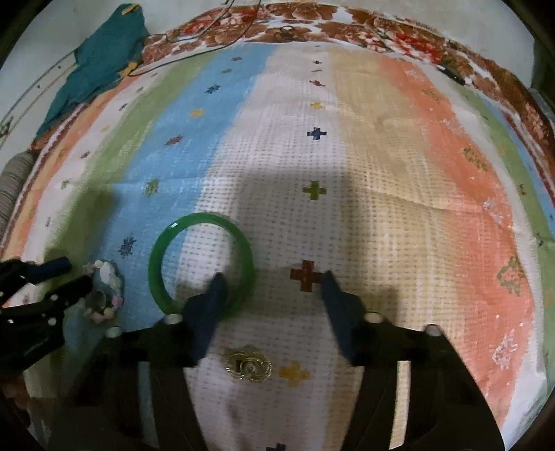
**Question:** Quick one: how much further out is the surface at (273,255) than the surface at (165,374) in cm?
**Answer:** Just about 8.0 cm.

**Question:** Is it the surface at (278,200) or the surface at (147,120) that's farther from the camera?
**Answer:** the surface at (147,120)

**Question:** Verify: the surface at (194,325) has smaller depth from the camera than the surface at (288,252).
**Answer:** yes

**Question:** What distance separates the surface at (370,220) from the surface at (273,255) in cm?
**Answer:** 6.6 cm or so.

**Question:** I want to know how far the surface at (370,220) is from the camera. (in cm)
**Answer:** Around 13.0 cm.

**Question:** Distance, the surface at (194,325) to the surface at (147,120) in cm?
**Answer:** The distance is about 27.6 cm.

